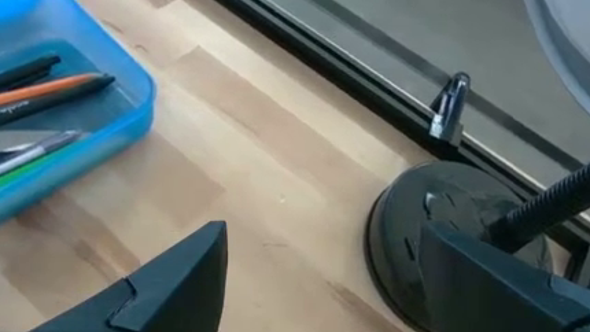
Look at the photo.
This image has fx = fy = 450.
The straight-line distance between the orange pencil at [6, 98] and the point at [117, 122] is 8.3 centimetres.
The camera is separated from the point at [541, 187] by 35.3 centimetres.
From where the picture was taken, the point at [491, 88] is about 188.5 centimetres away.
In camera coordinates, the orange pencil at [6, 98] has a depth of 29.7 centimetres.
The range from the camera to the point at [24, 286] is 25.3 centimetres.
